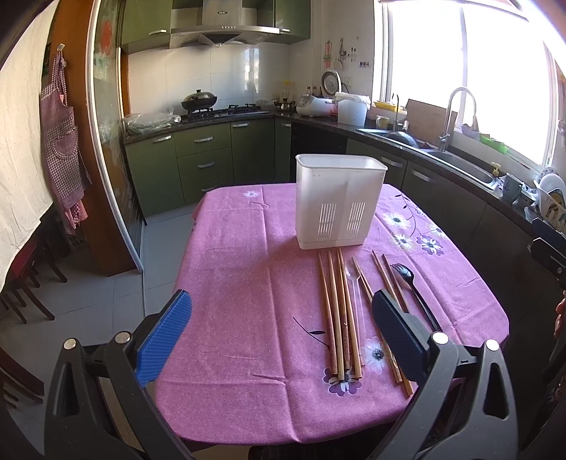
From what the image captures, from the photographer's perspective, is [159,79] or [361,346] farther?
[159,79]

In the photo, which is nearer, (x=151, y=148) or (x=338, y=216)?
(x=338, y=216)

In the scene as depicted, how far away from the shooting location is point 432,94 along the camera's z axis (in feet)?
3.36

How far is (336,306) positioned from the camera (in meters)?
0.29

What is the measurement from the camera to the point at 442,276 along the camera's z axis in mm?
327

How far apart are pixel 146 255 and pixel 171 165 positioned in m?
0.73

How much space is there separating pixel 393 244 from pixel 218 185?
169.2 centimetres

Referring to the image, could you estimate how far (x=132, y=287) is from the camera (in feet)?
3.73

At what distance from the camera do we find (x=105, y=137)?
888mm

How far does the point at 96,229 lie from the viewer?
3.209ft

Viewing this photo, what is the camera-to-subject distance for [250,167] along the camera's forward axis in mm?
1894

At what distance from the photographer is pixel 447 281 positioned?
315mm

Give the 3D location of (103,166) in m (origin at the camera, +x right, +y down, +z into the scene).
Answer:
(-0.925, -0.341, 0.811)

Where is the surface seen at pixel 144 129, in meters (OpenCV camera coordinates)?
(-1.070, -0.798, 1.319)

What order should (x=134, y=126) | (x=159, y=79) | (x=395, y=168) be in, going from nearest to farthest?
1. (x=395, y=168)
2. (x=134, y=126)
3. (x=159, y=79)

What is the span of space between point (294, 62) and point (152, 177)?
6.147ft

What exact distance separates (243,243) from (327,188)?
0.608ft

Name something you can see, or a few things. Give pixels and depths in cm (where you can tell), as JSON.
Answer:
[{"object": "clear plastic spoon", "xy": [357, 294]}, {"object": "white slotted utensil holder", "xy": [338, 201], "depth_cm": 33.3}, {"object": "black plastic fork", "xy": [412, 286], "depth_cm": 31.1}, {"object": "chair", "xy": [24, 283]}, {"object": "purple flowered cloth", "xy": [247, 283], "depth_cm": 32.8}]
